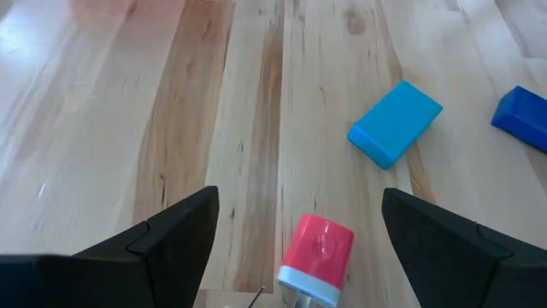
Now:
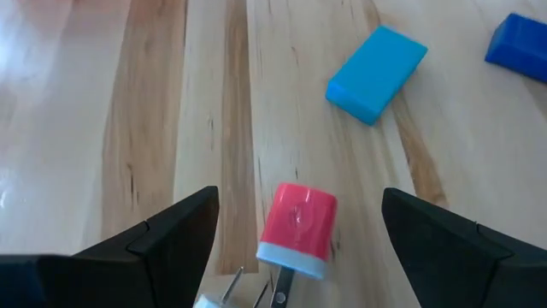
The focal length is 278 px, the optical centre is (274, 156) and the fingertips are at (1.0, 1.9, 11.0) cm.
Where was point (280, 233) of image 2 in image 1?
[301, 259]
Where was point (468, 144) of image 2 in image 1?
[472, 199]
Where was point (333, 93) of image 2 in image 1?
[355, 135]
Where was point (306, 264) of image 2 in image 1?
[322, 291]
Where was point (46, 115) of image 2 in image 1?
[90, 120]
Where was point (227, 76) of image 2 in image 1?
[260, 107]
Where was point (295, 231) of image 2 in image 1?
[313, 259]
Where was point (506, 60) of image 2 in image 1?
[510, 127]
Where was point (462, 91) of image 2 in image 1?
[470, 150]
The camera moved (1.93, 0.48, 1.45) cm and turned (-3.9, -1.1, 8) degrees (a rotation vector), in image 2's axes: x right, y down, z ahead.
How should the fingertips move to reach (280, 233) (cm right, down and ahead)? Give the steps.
In image 1: (301, 259)
Lens distortion: small
Without the rotation = (301, 259) rotated by (3.9, 1.1, -8) degrees = (318, 233)
Disparity in x = 318 - 280 = 38 px
Pixels from centre = 318 - 274 = 44 px
Depth = (focal length * move right - pixels from centre * move ahead) / disparity = (278 * 1.93 - 44 * 1.45) / 38 = (536.54 - 63.8) / 38 = 472.74 / 38 = 12.4 cm
Right of the camera = (x - centre x) * depth / focal length = (280 - 274) * 12.4 / 278 = 0.3 cm
Down from the camera = (y - centre y) * depth / focal length = (233 - 156) * 12.4 / 278 = 3.4 cm
From the fingertips = (right, down, depth) - fingertips = (0.3, 3.4, 12.4) - (1.0, 1.9, 11.0) = (-0.7, 1.5, 1.4) cm
Would the fingertips close on that exact spot? no
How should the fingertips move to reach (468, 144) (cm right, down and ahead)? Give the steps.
In image 1: (472, 199)
Lens distortion: small
Without the rotation = (472, 199) rotated by (3.9, 1.1, -8) degrees = (482, 152)
Disparity in x = 482 - 468 = 14 px
Pixels from centre = 482 - 274 = 208 px
Depth = (focal length * move right - pixels from centre * move ahead) / disparity = (278 * 1.93 - 208 * 1.45) / 14 = (536.54 - 301.6) / 14 = 234.94 / 14 = 16.8 cm
Right of the camera ≈ 11.9 cm
Down from the camera ≈ -0.7 cm
From the fingertips = (right, down, depth) - fingertips = (11.9, -0.7, 16.8) - (1.0, 1.9, 11.0) = (10.9, -2.6, 5.8) cm
Would the fingertips close on that exact spot? no
